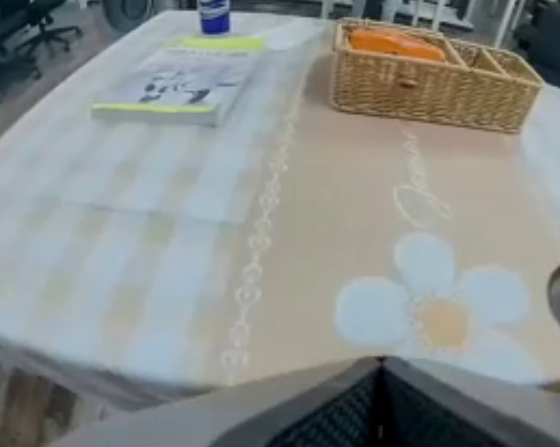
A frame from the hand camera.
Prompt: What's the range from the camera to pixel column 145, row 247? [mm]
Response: around 293 mm

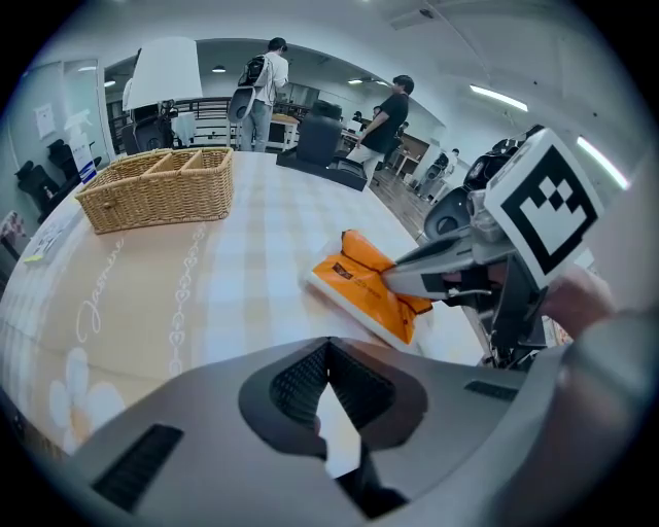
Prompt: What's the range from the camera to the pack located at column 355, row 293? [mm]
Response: around 175 mm

